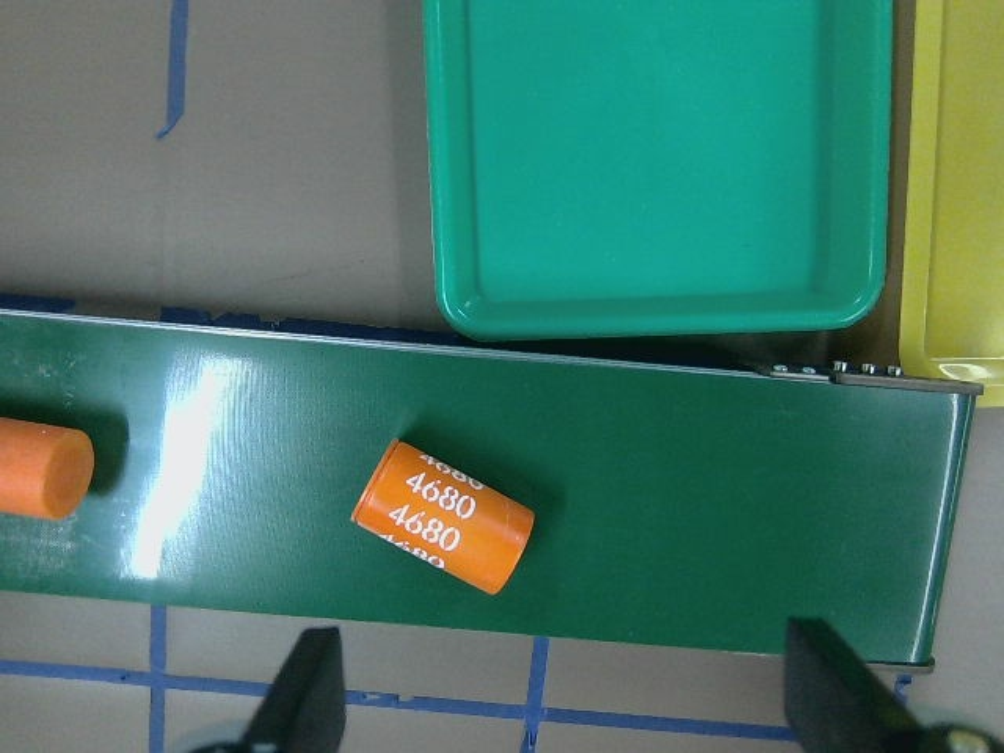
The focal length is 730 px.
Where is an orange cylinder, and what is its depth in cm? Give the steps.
Position in the image: (424, 505)
Edges: (372, 479), (520, 557)
Span in the image = √((520 - 372)² + (557 - 479)²) = 167 px
Actual span ≈ 8.4 cm
Distance from the camera = focal length × actual span / span in the image = 730 × 8.4 / 167 = 36.7 cm
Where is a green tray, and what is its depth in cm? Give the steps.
Position in the image: (656, 165)
Edges: (432, 169), (887, 169)
Span in the image = 887 - 432 = 455 px
Actual span ≈ 24.9 cm
Distance from the camera = focal length × actual span / span in the image = 730 × 24.9 / 455 = 39.9 cm
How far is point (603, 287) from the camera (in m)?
0.431
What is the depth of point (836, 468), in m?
0.381
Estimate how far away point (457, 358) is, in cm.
37.3
